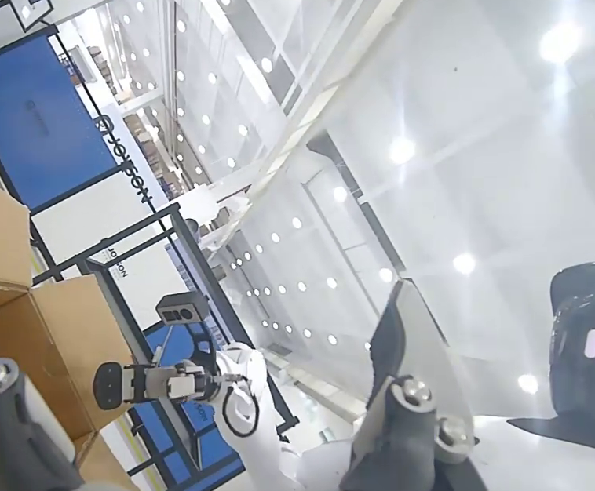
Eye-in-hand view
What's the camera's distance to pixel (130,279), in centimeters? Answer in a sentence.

The camera sees pixel (130,279) at a depth of 307cm.

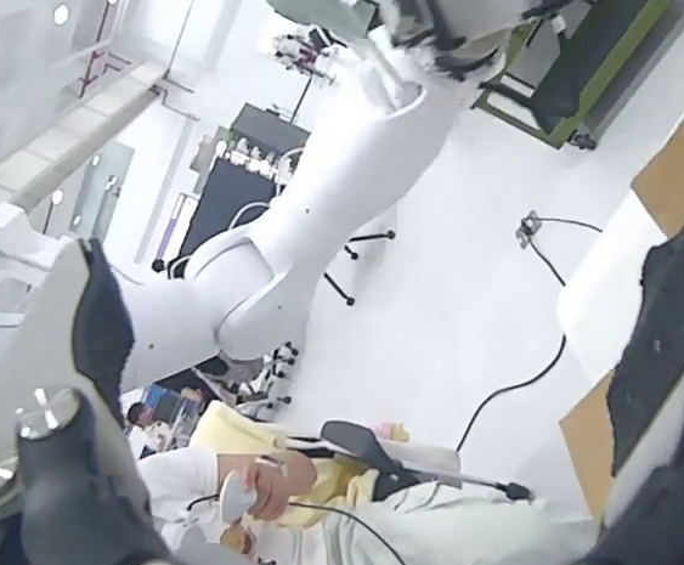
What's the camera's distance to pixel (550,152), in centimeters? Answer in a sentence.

The camera sees pixel (550,152) at a depth of 201cm.

